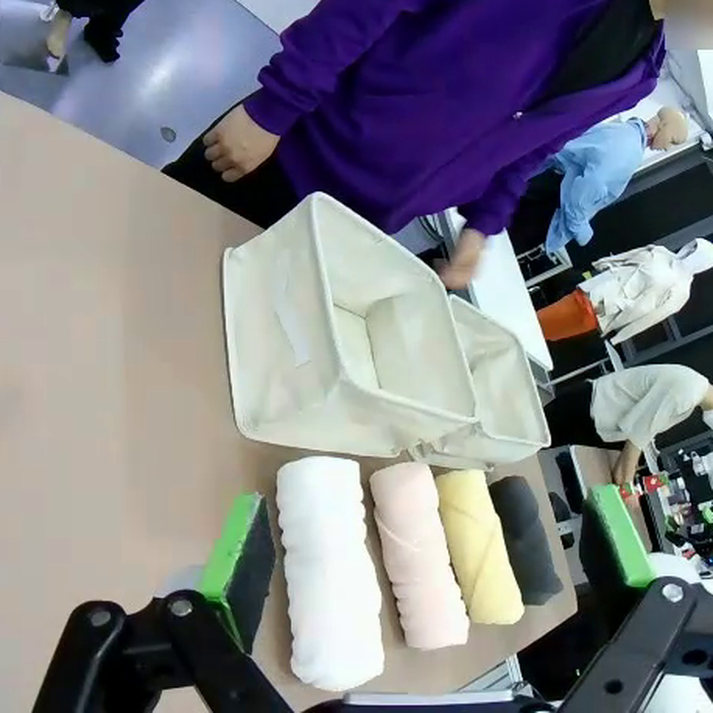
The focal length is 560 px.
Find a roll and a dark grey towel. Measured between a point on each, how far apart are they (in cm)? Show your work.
Roll: at (405, 494), depth ≈ 61.9 cm
Dark grey towel: at (516, 503), depth ≈ 89.0 cm
Offset in the image plane ≈ 19.6 cm
Depth offset = 89.0 − 61.9 = 27.1 cm
Total distance = √(offset in the image plane² + depth offset²) = √(19.6² + 27.1²) = 33.4 cm
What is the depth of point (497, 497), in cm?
91.0
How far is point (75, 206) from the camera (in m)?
0.427
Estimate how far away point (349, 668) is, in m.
0.410
